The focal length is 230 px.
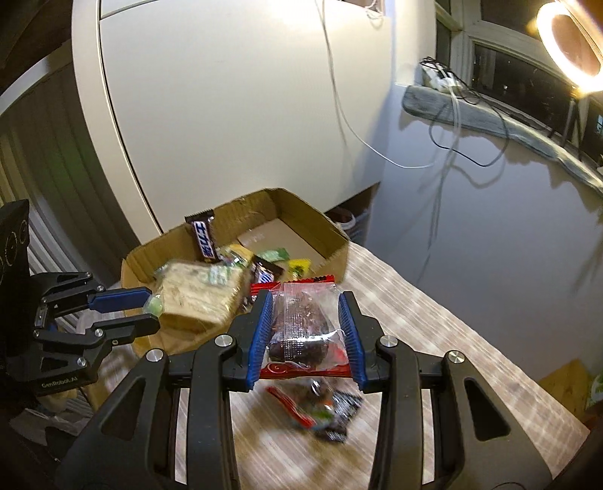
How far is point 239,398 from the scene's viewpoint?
0.186 metres

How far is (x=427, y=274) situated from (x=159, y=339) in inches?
30.72

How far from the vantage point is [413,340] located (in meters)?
0.220

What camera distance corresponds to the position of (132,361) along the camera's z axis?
200mm

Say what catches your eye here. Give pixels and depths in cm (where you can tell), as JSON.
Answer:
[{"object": "large pale pack", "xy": [196, 297], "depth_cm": 22.8}, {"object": "clear packet", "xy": [305, 324]}]

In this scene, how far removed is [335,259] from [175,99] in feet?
0.983

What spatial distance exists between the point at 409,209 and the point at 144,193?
68.9 cm

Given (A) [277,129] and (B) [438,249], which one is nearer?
(A) [277,129]

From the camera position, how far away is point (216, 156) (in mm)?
339

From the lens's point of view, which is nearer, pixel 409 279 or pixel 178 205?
pixel 178 205

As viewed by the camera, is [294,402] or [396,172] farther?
[396,172]

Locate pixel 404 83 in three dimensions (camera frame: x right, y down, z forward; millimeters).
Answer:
(286, -436, 502)

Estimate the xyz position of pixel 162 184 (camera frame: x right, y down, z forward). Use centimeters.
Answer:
(-21.3, -8.2, 29.9)

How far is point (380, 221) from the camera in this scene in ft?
2.628

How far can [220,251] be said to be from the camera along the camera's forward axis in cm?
33.3

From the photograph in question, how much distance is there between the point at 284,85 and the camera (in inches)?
13.34

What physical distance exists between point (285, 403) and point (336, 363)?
0.346 ft

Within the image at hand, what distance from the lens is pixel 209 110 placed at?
0.941 feet
